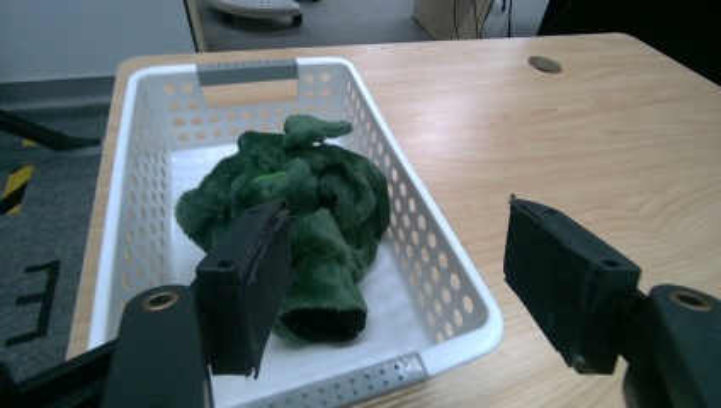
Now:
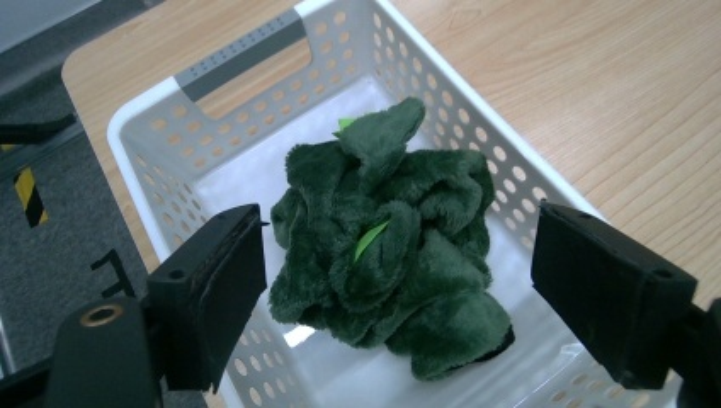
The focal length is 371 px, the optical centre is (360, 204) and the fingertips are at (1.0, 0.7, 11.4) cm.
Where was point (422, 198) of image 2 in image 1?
[323, 171]
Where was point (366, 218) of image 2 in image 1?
[275, 162]
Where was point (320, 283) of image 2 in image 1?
[222, 191]
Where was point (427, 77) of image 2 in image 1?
[372, 133]
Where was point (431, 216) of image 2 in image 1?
[326, 191]
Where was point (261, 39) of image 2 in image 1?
[265, 66]
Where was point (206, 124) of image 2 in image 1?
[202, 108]
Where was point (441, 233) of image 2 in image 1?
[332, 214]
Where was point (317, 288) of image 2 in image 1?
[217, 194]
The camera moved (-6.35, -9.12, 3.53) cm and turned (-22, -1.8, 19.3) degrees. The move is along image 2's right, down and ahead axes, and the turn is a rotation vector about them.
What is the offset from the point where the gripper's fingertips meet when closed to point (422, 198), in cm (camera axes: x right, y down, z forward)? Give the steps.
Match in image 1: (323, 171)
Lens distortion: small
Corrected for the turn = (323, 171) rotated by (22, 1.8, -19.3) degrees = (296, 32)
Shift in y = 32 - 198 = -166 px
Pixels from centre = 32 - 204 = -172 px
Depth = (focal length * move down - pixels from centre * move ahead) / shift = (371 * (-9.12) - (-172) * 3.53) / (-166) = (-3383.52 - (-607.16)) / (-166) = -2776.36 / (-166) = 16.7 cm
Right of the camera = (x - centre x) * depth / focal length = (422 - 360) * 16.7 / 371 = 2.8 cm
Down from the camera = (y - centre y) * depth / focal length = (198 - 204) * 16.7 / 371 = -0.3 cm
Offset = (right, down, depth) - fingertips = (2.8, -0.3, 16.7) - (1.0, 0.7, 11.4) = (1.8, -1.0, 5.3) cm
Between the fingers? no
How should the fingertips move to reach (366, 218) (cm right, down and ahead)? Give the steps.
Match in image 1: (275, 162)
Lens distortion: small
Corrected for the turn = (275, 162) rotated by (22, 1.8, -19.3) degrees = (243, 41)
Shift in y = 41 - 218 = -177 px
Pixels from centre = 41 - 204 = -163 px
Depth = (focal length * move down - pixels from centre * move ahead) / shift = (371 * (-9.12) - (-163) * 3.53) / (-177) = (-3383.52 - (-575.39)) / (-177) = -2808.13 / (-177) = 15.9 cm
Right of the camera = (x - centre x) * depth / focal length = (366 - 360) * 15.9 / 371 = 0.3 cm
Down from the camera = (y - centre y) * depth / focal length = (218 - 204) * 15.9 / 371 = 0.6 cm
Offset = (right, down, depth) - fingertips = (0.3, 0.6, 15.9) - (1.0, 0.7, 11.4) = (-0.7, -0.1, 4.5) cm
Between the fingers? no
